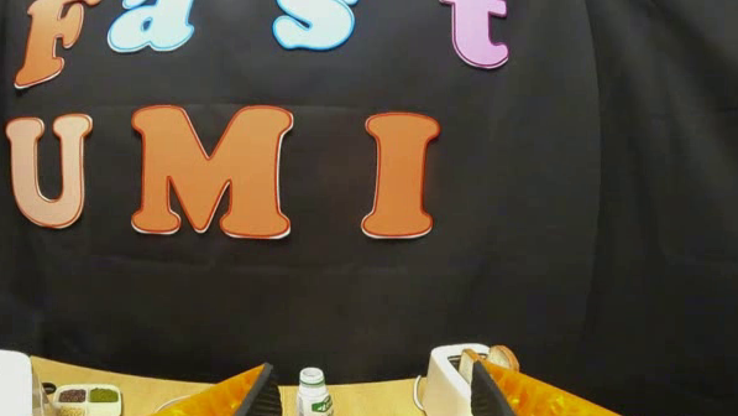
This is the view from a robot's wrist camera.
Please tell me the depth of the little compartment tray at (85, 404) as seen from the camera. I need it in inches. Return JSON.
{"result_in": 21.4}

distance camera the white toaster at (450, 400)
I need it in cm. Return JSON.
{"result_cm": 52.5}

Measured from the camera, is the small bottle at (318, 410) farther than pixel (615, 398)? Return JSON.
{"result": false}

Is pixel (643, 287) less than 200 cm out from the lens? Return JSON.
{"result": true}

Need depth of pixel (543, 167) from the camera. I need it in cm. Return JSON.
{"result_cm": 94.3}

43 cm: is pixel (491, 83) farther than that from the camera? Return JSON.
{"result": true}

